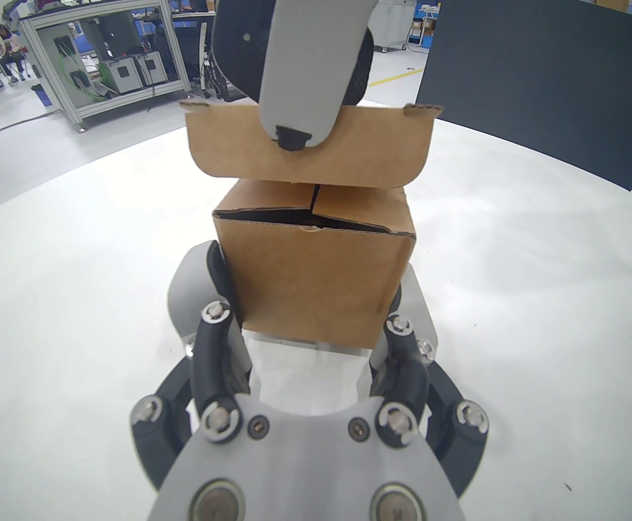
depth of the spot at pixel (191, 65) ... 103.3 in.
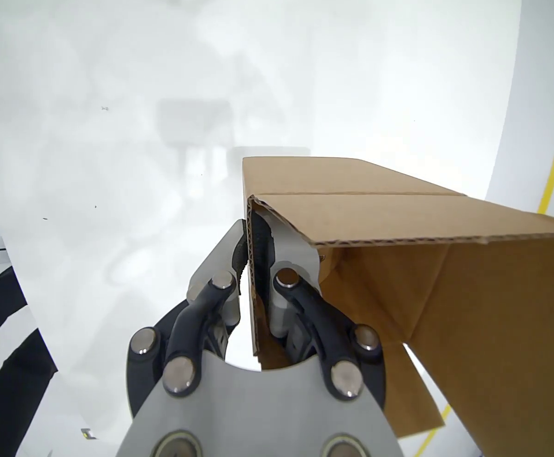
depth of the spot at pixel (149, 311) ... 10.7 in.
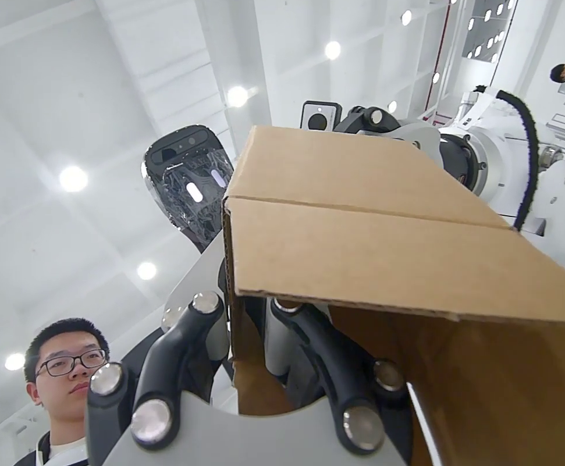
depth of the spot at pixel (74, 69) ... 134.7 in.
